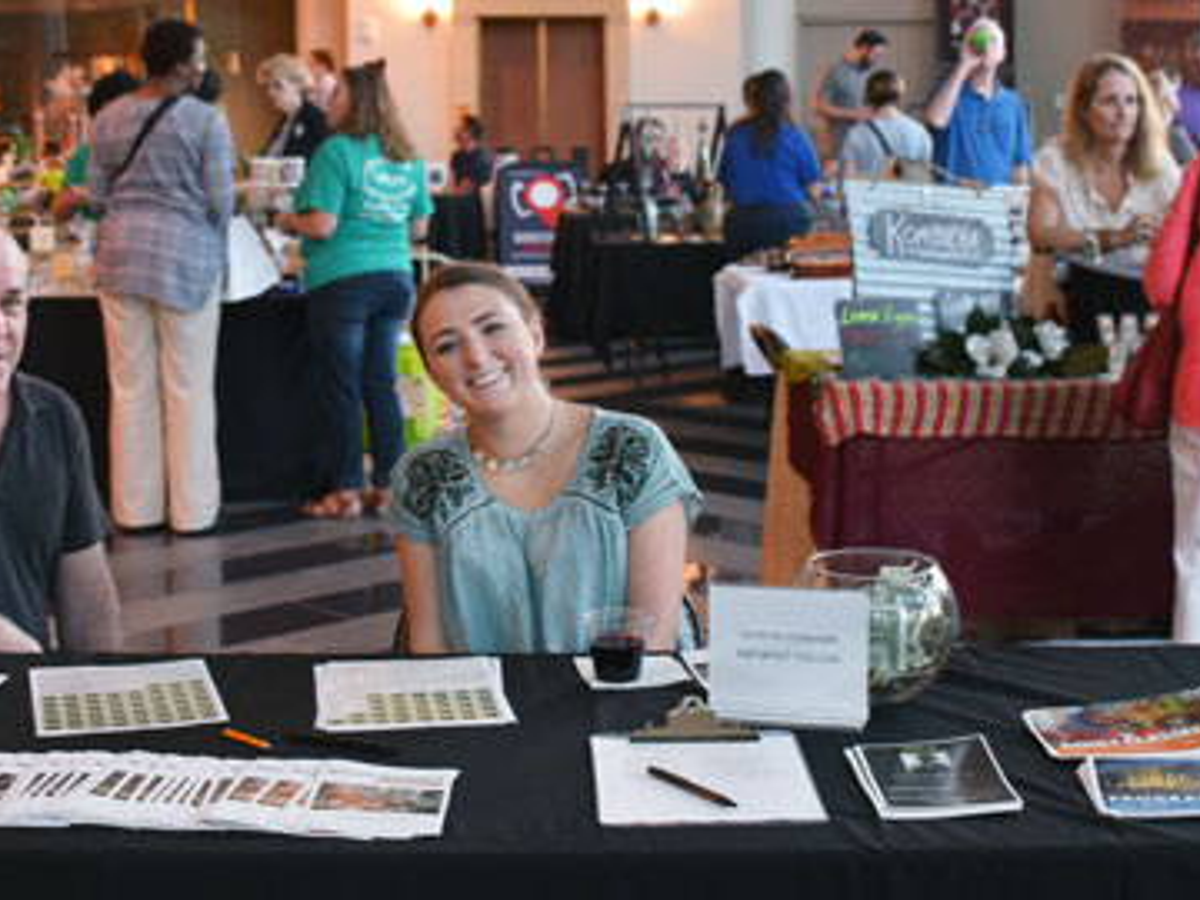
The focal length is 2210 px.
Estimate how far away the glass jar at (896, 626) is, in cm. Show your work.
Opposite edges: (823, 549), (918, 695)
Actual size parallel to the image plane ≈ 18.1 cm
Size in the image = √((918 − 823)² + (695 − 549)²) = 174 px
Depth = focal length × actual size ÷ size in the image = 2210 × 18.1 ÷ 174 = 229.9 cm
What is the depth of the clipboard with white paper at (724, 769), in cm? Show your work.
Opposite edges: (592, 782), (813, 778)
Actual size parallel to the image plane ≈ 20.4 cm
Size in the image = √((813 − 592)² + (782 − 778)²) = 221 px
Depth = focal length × actual size ÷ size in the image = 2210 × 20.4 ÷ 221 = 204.0 cm
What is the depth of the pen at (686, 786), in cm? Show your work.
Opposite edges: (646, 766), (736, 807)
Actual size parallel to the image plane ≈ 9.0 cm
Size in the image = √((736 − 646)² + (807 − 766)²) = 99 px
Depth = focal length × actual size ÷ size in the image = 2210 × 9.0 ÷ 99 = 200.9 cm
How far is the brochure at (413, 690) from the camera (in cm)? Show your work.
Opposite edges: (314, 698), (506, 692)
Actual size parallel to the image plane ≈ 20.4 cm
Size in the image = √((506 − 314)² + (698 − 692)²) = 192 px
Depth = focal length × actual size ÷ size in the image = 2210 × 20.4 ÷ 192 = 234.8 cm
